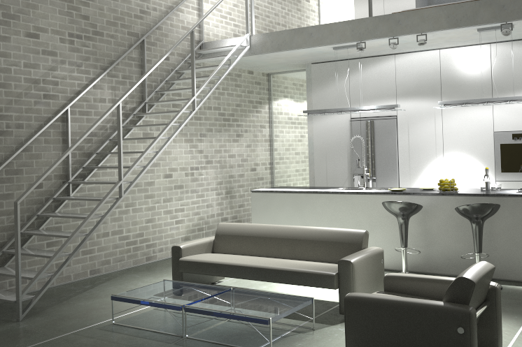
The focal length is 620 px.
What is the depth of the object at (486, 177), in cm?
764.5
